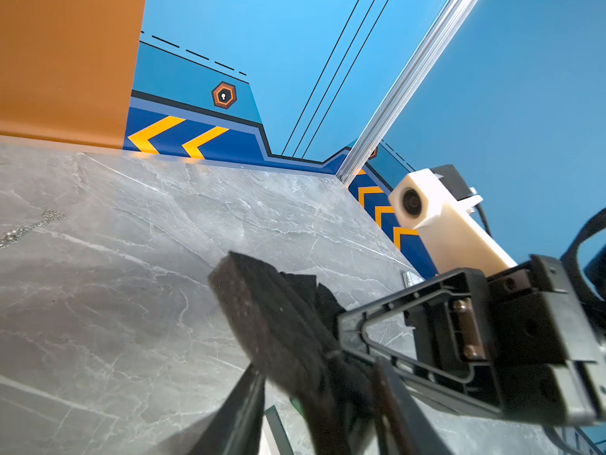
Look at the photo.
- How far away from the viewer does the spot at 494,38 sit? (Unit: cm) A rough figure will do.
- 57 cm or so.
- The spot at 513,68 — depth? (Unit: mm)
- Roughly 550 mm from the viewpoint.
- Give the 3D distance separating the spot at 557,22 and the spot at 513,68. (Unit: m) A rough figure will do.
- roughly 0.10 m
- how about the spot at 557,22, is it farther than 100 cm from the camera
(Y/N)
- N.
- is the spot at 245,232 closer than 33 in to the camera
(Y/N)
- Y.
